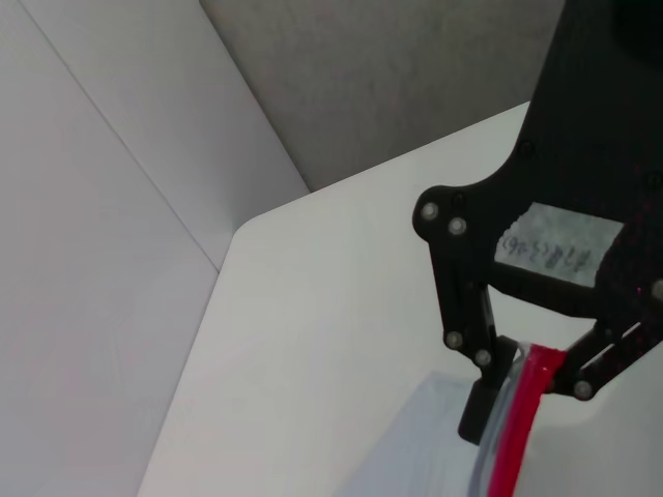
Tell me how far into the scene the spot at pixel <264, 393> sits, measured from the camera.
about 504 mm
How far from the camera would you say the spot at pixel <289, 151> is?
about 1007 mm
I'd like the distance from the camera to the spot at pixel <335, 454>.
about 420 mm
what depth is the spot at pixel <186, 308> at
about 625 mm
